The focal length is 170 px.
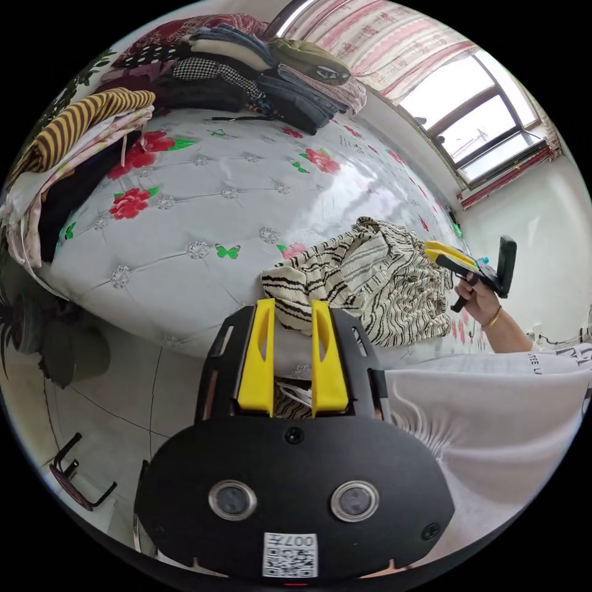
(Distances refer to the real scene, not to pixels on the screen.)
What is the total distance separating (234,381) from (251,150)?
1.833 feet

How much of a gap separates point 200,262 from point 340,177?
1.821 feet

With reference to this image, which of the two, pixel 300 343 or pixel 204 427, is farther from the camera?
pixel 300 343

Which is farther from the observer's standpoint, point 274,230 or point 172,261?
point 274,230

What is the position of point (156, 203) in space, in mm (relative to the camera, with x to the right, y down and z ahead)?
(-267, -184, 229)

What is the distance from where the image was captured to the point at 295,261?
1.000 ft

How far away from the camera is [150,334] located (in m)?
0.189

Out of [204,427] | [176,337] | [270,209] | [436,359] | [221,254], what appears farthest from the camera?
[436,359]

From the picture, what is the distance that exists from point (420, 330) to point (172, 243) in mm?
613

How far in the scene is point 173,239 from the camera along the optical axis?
0.747 ft

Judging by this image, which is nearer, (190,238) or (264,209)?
(190,238)

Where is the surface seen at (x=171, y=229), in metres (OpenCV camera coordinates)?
(-0.215, -0.119, 0.231)

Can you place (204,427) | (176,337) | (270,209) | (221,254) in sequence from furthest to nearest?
(270,209) → (221,254) → (176,337) → (204,427)

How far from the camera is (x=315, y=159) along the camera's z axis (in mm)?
486

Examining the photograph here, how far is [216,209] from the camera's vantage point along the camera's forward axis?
0.282 m

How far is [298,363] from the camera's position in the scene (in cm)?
26.9

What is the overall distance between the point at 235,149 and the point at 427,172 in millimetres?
2425

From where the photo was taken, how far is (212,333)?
0.226 meters

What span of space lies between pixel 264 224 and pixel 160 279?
21.4cm

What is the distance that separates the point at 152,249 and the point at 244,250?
0.513 feet

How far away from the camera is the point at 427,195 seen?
1246 millimetres

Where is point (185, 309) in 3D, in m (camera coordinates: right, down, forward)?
(-0.157, 0.012, 0.212)

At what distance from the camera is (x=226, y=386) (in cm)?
6.4
